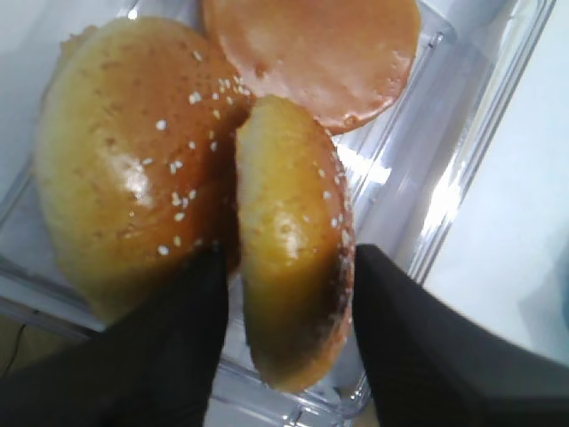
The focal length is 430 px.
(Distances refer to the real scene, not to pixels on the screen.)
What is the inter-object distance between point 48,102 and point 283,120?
2.23 inches

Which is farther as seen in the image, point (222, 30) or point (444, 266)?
point (444, 266)

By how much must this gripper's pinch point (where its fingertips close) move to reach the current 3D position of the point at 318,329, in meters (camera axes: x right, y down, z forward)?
(0.008, 0.008, -0.007)

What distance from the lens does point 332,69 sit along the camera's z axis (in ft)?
0.603

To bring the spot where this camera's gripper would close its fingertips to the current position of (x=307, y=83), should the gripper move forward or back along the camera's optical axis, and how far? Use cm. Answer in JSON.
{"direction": "forward", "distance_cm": 6.0}

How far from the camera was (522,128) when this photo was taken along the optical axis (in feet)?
0.780

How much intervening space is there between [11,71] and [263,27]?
0.098 meters

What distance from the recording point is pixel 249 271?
104mm

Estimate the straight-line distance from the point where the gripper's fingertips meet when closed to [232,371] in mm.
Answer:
91

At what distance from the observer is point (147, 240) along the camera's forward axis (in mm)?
104

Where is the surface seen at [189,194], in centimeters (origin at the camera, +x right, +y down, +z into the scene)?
(-2.5, 0.0, 11.1)

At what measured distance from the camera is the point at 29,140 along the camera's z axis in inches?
6.69

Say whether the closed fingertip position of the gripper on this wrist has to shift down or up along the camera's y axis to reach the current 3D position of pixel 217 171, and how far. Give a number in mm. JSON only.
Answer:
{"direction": "up", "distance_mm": 34}

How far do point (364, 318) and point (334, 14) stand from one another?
130 mm

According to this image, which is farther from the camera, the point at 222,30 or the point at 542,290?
the point at 542,290

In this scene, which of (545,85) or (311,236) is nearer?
(311,236)

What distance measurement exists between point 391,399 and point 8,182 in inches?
6.19

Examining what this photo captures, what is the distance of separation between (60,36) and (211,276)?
13.0 centimetres

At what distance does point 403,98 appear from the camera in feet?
0.709

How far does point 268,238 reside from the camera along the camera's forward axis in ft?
0.333

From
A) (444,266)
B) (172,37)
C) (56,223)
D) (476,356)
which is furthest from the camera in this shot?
(444,266)

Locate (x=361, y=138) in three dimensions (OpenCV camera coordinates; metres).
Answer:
(0.036, -0.027, 0.210)

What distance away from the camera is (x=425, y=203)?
21.8 centimetres

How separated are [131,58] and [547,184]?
0.752 feet

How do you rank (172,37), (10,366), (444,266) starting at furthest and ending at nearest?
(444,266), (10,366), (172,37)

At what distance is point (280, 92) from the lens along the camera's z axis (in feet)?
0.582

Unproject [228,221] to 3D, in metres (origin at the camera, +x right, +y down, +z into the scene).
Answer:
(-0.016, 0.008, 0.125)
